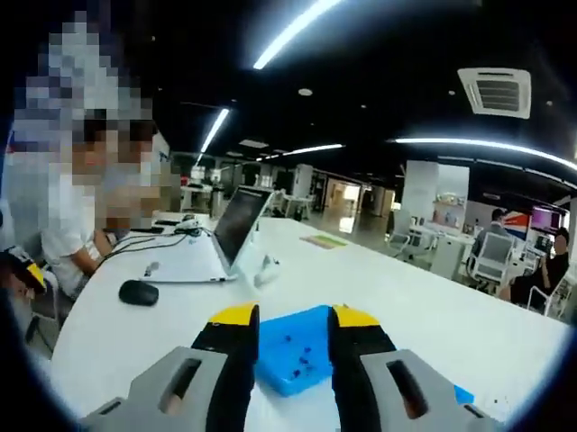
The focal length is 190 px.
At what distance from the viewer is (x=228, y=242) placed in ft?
1.771

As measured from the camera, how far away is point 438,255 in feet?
7.140

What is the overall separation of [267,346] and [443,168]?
4273 mm

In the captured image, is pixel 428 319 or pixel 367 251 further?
pixel 367 251

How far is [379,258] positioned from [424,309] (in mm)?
452

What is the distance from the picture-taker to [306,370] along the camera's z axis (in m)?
0.182

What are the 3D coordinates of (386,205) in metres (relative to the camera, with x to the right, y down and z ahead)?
(2.540, -0.324, 4.766)

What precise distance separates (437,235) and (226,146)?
523.7 centimetres

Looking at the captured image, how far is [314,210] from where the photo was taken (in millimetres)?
4977

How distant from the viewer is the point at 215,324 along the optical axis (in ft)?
0.229

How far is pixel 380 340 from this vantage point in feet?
0.209

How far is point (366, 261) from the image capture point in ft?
2.551

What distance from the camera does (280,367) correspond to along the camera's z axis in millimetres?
180

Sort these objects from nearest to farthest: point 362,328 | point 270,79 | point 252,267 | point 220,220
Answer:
1. point 362,328
2. point 252,267
3. point 220,220
4. point 270,79

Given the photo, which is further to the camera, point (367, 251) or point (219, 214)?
point (219, 214)

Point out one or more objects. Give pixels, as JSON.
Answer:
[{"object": "blue bin", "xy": [293, 355]}]

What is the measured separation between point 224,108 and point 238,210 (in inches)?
148.68

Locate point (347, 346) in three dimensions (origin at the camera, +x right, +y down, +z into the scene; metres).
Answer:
(0.023, 0.055, 0.066)
